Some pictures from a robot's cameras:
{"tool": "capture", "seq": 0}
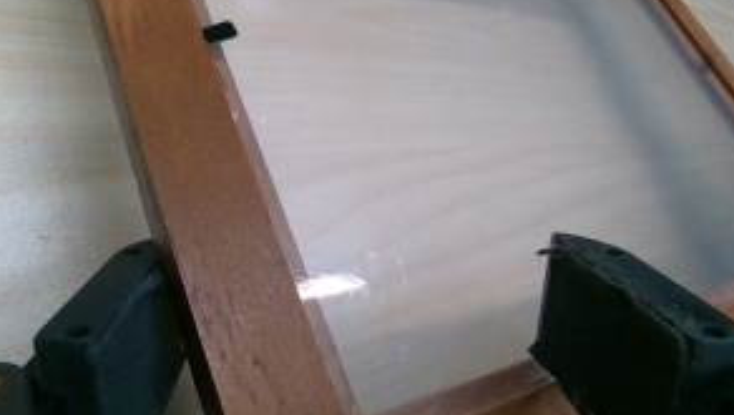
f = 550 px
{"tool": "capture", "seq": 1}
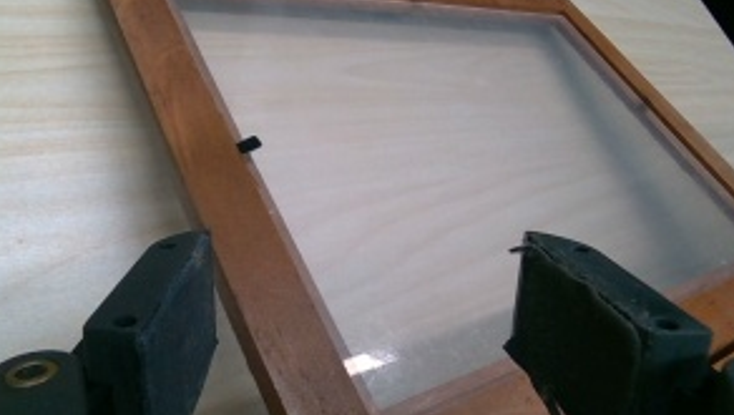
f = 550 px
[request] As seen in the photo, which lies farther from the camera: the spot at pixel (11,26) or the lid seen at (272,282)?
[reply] the spot at pixel (11,26)
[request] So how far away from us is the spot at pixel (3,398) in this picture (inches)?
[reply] 2.2 in
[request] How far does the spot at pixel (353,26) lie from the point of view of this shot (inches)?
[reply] 9.6 in
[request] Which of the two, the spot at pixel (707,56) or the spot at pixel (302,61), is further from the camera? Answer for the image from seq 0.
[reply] the spot at pixel (707,56)
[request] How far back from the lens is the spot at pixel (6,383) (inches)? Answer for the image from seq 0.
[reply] 2.3 in
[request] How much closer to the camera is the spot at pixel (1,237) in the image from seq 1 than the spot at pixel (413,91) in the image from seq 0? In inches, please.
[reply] 2.5 in
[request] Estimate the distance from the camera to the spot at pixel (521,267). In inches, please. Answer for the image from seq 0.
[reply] 7.2 in
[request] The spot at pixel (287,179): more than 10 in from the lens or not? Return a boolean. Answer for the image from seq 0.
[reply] false
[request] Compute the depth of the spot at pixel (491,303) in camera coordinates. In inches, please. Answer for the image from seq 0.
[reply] 6.6 in
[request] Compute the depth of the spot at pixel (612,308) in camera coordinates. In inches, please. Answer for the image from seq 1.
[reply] 3.0 in
